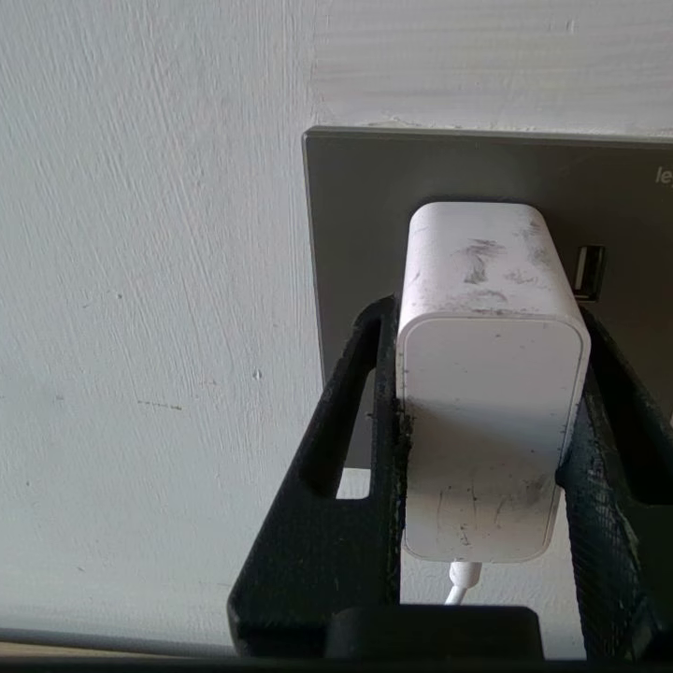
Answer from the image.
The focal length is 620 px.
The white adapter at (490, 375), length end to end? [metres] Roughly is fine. 0.07
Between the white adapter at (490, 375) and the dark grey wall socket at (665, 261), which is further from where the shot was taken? dark grey wall socket
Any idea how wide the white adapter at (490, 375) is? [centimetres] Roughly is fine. 3
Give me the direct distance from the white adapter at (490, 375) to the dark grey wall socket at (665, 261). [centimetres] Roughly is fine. 6
